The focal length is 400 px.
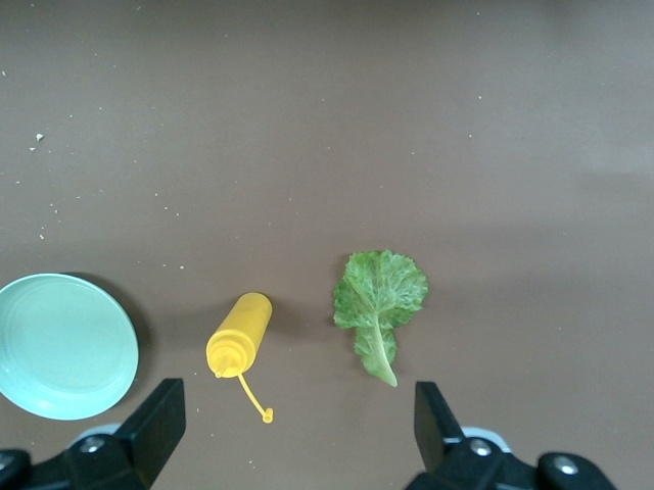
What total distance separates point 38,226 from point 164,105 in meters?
0.223

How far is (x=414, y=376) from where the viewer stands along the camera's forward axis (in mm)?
537

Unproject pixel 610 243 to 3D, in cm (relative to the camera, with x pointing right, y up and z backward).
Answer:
(36.2, 0.4, -50.5)

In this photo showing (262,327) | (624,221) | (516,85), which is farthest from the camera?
(624,221)

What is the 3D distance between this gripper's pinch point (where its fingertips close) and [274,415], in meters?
0.424

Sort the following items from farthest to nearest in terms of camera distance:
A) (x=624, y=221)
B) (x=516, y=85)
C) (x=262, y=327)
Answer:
(x=624, y=221) → (x=516, y=85) → (x=262, y=327)

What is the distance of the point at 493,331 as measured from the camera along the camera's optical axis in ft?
1.724

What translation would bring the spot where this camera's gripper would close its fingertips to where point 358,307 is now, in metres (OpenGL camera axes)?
(0.047, -0.018, -0.337)

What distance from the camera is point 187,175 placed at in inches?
19.06

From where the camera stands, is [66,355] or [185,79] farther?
[66,355]

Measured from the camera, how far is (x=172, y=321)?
0.518m

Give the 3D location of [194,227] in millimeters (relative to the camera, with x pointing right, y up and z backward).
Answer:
(-169, 25, -496)

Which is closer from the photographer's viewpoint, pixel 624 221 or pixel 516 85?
pixel 516 85

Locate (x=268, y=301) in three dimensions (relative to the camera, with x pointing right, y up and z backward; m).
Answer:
(-0.078, -0.070, -0.503)

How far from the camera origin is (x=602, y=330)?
0.526 meters

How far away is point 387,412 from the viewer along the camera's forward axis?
0.546m

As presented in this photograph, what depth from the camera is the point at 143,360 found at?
0.528 meters

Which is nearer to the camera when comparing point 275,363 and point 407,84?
point 407,84

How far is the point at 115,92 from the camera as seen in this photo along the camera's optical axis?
46.6cm

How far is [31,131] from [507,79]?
1.889 ft

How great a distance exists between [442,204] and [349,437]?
34.5cm

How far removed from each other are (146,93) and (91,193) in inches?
5.57

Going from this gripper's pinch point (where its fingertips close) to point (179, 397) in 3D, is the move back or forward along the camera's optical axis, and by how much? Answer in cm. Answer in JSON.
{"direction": "back", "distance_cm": 1.9}

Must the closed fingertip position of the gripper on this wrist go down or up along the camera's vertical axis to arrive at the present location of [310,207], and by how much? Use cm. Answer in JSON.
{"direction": "up", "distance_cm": 10.8}

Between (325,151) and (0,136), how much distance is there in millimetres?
393

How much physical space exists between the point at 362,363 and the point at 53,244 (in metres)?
0.428

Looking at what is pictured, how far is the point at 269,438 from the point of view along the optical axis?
551 millimetres
